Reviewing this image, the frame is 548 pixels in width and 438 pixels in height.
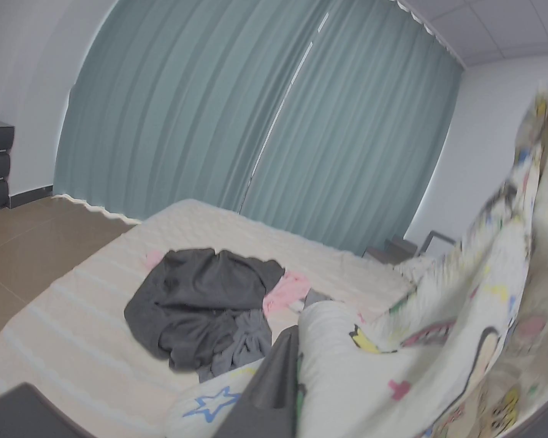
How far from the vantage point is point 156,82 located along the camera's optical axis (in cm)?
118.6

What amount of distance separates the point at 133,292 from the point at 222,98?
1.377 m

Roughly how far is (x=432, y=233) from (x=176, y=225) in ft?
6.500

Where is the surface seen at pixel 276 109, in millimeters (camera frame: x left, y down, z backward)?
(-3, -798, -1346)

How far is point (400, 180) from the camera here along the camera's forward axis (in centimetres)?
165.5

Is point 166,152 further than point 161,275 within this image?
Yes

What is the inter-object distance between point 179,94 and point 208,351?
62.52 inches

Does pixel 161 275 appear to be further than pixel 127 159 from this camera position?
No

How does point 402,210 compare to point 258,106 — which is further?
point 402,210

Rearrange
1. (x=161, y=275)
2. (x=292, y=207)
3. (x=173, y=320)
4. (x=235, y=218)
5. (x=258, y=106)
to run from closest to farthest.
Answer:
(x=173, y=320) < (x=161, y=275) < (x=235, y=218) < (x=258, y=106) < (x=292, y=207)

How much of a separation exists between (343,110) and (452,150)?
4.059 ft

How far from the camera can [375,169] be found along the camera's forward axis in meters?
1.596

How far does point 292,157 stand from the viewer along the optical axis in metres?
1.477

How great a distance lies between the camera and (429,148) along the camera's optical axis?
158.0cm

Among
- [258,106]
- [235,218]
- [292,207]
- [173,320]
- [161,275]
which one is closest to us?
[173,320]

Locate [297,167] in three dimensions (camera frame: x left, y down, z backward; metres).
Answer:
(-0.175, -0.404, -1.506)

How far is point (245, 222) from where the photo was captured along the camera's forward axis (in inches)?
46.06

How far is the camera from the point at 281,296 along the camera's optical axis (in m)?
0.540

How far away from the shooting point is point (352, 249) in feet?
5.927

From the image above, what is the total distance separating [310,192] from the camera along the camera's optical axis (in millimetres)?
1581

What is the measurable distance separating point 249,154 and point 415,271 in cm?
153.2

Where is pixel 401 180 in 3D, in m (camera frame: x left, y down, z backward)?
(-1.223, -0.382, -1.658)

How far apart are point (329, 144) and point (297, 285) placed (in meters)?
1.262
